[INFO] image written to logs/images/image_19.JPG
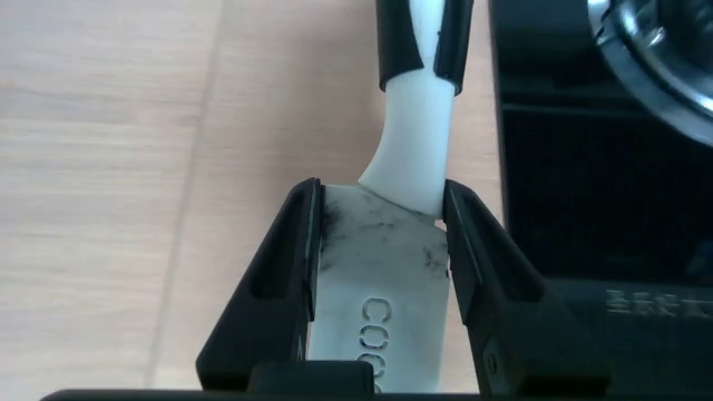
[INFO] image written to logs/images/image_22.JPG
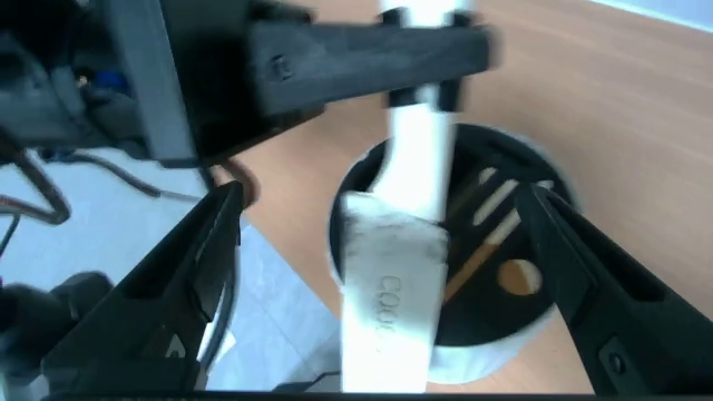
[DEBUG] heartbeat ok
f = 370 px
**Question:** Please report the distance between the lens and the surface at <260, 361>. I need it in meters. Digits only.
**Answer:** 1.252

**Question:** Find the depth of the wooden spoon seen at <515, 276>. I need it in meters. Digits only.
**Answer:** 0.195

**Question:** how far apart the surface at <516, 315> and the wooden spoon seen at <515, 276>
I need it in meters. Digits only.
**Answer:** 0.021

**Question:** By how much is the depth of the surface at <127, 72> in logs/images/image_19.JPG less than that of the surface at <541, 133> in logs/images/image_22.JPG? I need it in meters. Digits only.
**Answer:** 0.201

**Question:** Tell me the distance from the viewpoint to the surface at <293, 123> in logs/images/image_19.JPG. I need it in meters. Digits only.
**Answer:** 0.257

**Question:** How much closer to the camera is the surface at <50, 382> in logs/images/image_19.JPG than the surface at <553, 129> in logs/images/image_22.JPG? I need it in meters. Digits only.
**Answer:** 0.275

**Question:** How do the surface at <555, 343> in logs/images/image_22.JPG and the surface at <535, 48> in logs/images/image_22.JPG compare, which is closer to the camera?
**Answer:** surface at <555, 343> in logs/images/image_22.JPG

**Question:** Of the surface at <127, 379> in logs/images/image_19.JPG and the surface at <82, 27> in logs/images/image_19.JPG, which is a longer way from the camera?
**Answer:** surface at <82, 27> in logs/images/image_19.JPG

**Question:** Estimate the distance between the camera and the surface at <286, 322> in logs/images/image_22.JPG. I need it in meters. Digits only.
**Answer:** 1.280

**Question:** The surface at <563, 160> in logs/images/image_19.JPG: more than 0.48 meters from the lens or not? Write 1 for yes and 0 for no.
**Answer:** 0

